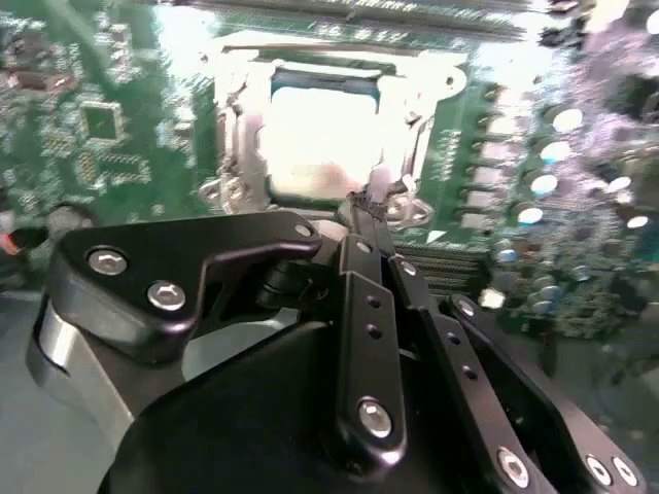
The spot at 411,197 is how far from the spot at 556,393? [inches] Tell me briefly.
3.8 inches or so.
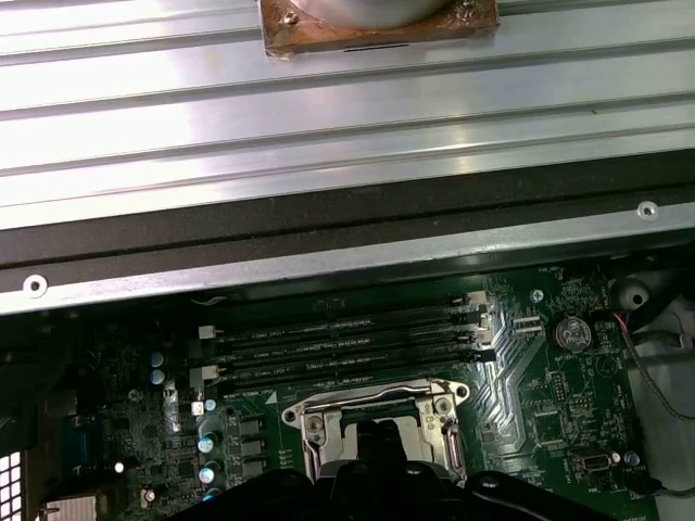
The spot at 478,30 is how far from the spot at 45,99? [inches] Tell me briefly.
11.5 inches or so.
